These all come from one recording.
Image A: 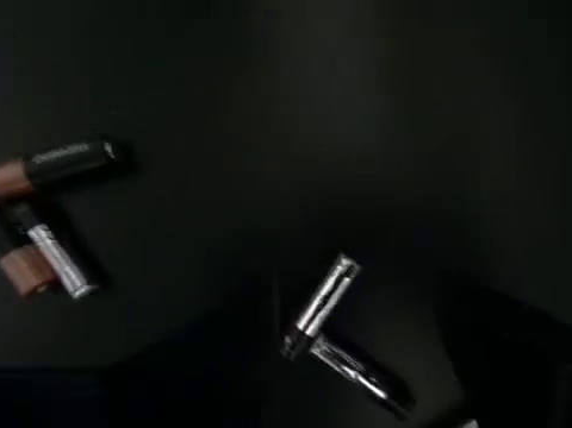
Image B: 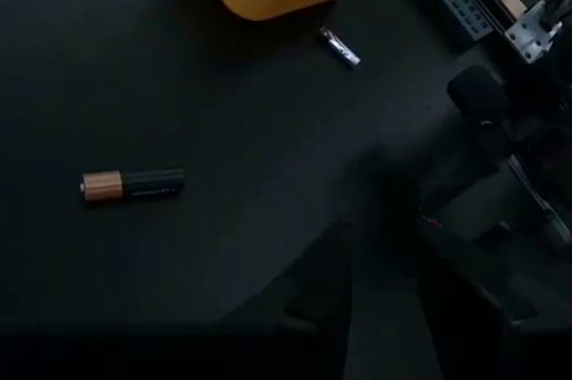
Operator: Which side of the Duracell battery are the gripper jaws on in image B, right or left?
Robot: Right
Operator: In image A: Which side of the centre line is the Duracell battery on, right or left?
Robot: Left
